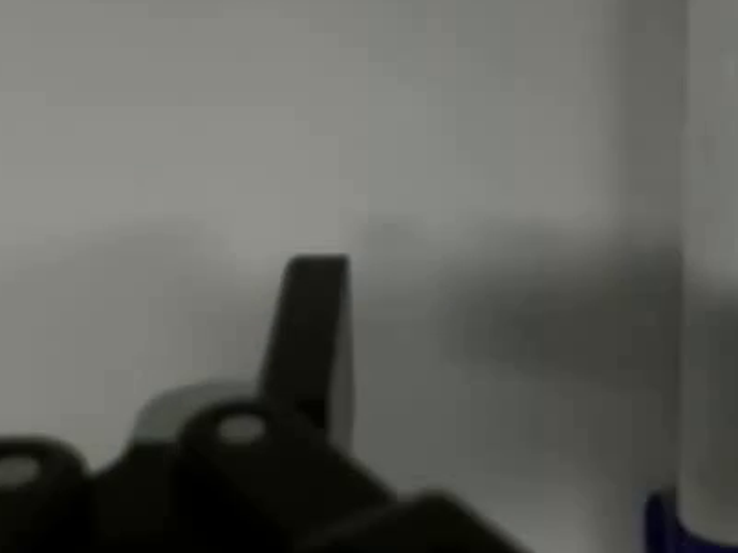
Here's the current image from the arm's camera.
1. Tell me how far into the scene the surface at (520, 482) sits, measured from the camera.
Approximately 20 cm.
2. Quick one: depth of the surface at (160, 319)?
Approximately 19 cm.
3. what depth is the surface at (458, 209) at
Approximately 19 cm.
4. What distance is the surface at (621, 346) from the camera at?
Approximately 19 cm.
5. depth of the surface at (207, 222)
Approximately 19 cm.
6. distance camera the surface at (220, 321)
Approximately 19 cm.
